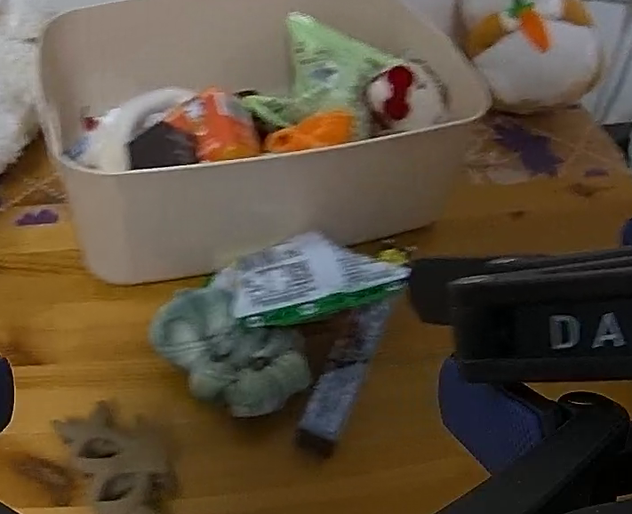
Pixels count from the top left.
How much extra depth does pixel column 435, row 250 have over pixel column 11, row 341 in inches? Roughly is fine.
4 inches
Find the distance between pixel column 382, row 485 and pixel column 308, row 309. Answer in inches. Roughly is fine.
4 inches
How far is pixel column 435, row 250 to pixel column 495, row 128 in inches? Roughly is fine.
7 inches
